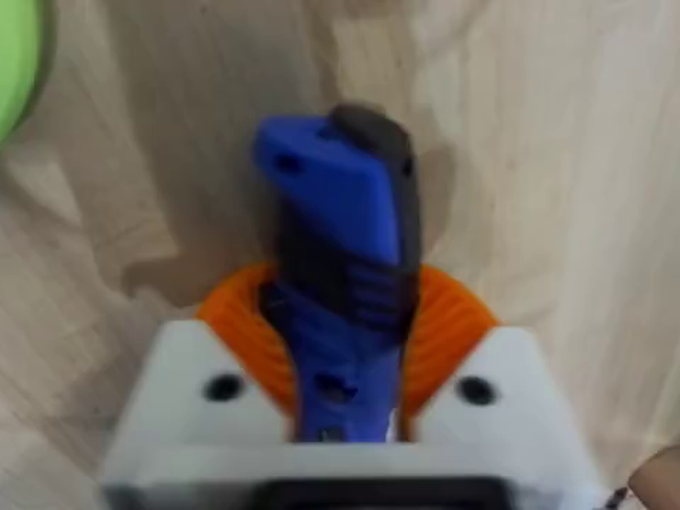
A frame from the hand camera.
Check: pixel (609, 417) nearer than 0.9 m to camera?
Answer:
Yes
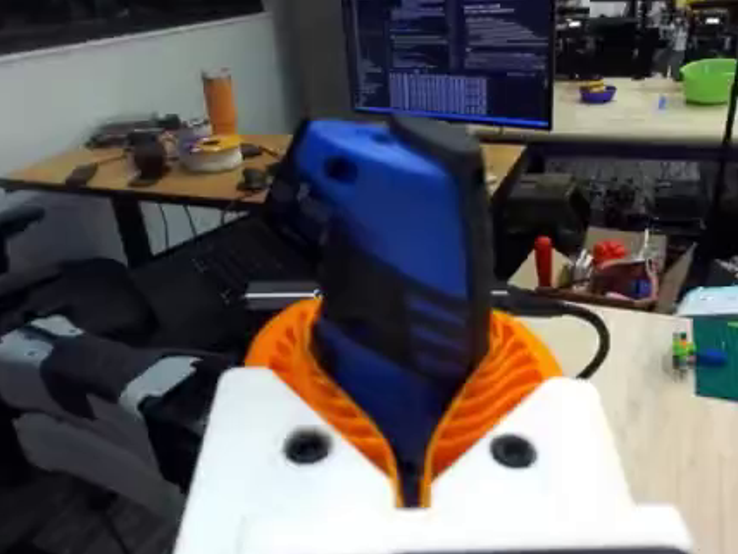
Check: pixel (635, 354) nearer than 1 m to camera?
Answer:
Yes
